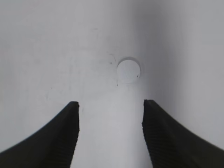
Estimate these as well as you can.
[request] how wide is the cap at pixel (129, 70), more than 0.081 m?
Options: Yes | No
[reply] No
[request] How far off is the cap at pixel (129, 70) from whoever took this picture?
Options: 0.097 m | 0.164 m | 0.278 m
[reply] 0.278 m
